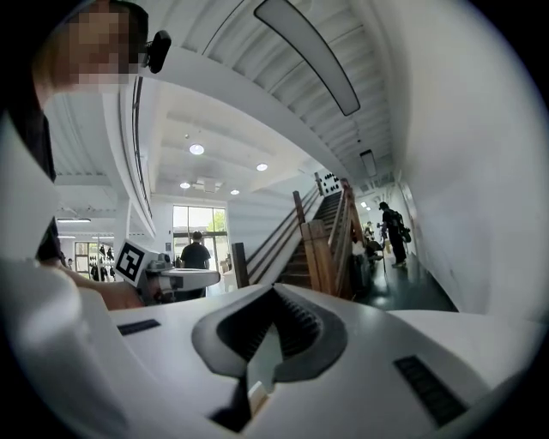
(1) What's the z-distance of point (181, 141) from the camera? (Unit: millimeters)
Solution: 3988 millimeters
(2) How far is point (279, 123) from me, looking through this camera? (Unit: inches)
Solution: 49 inches
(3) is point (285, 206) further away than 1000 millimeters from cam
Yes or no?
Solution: yes
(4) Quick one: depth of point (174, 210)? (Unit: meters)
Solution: 5.82 meters
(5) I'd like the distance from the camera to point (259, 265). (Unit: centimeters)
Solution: 225 centimeters
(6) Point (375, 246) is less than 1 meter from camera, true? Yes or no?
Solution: no
